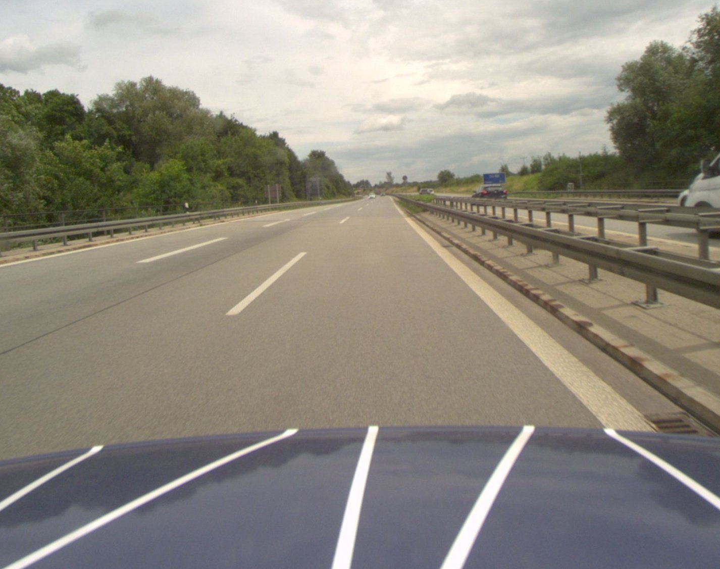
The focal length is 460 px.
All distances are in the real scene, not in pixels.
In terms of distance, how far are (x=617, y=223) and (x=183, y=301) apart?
23.5ft

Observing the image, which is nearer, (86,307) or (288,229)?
(86,307)

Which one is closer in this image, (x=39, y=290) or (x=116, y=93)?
(x=39, y=290)

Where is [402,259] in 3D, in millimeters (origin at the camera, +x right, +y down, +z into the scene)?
(1039, -653, 11269)

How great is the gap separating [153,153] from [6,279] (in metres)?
54.6

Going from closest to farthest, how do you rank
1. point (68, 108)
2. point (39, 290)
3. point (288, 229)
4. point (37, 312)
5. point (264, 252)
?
point (37, 312), point (39, 290), point (264, 252), point (288, 229), point (68, 108)

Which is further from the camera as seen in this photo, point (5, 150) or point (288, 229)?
point (5, 150)

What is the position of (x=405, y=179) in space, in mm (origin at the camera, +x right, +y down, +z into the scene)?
(6793, -15631, 66139)

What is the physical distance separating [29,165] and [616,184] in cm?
4977

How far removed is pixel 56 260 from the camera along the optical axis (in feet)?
43.2

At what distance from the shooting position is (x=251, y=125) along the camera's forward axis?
180 feet

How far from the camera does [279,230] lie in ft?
69.1

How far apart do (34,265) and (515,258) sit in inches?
472

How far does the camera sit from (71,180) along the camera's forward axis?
1311 inches

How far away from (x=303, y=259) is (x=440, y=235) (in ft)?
19.0

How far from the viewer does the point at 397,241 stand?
1501cm

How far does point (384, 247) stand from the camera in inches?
535

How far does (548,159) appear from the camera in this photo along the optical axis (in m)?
70.5

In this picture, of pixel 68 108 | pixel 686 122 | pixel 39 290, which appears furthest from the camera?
pixel 68 108

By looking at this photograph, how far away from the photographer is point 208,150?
4347cm

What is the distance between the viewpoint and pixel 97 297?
8.25 metres

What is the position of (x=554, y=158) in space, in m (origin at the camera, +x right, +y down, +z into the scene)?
(30.77, -19.97, 69.38)

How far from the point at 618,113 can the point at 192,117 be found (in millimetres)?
46337
